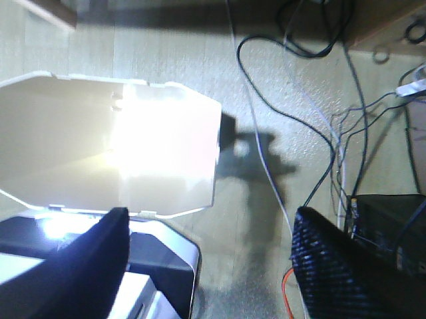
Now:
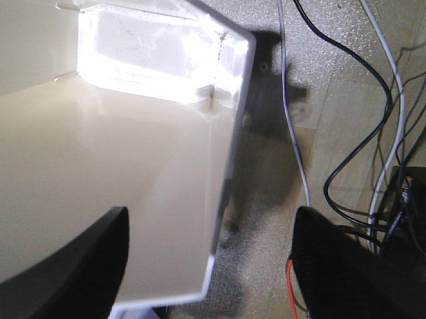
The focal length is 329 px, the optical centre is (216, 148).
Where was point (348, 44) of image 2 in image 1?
[297, 115]
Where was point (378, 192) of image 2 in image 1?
[340, 216]
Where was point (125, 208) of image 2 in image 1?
on the gripper
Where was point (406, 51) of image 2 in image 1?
[335, 116]
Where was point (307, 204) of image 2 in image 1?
[290, 231]
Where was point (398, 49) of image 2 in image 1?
[329, 115]
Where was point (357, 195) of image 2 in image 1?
hidden
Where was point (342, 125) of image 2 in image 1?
[304, 169]
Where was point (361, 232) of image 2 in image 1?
hidden
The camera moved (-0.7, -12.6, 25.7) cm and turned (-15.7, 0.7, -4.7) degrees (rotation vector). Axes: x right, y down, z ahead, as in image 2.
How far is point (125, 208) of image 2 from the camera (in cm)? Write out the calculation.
Same point in image 1: it moves with the camera, so can't triangulate
Depth ≈ 11.3 cm
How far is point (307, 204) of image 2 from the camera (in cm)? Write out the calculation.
Same point in image 1: (290, 231)
Lens distortion: small
Corrected for the turn = (290, 231) rotated by (15.7, -0.7, 4.7) degrees = (280, 145)
Shift in y = 145 − 204 = -59 px
Pixels from centre = 145 − 148 = -3 px
Depth = (focal length × move down − pixels from centre × move ahead) / shift = (329 × (-12.6) − (-3) × 25.7) / (-59) = (-4145.4 − (-77.1)) / (-59) = -4068.3 / (-59) = 69.0 cm
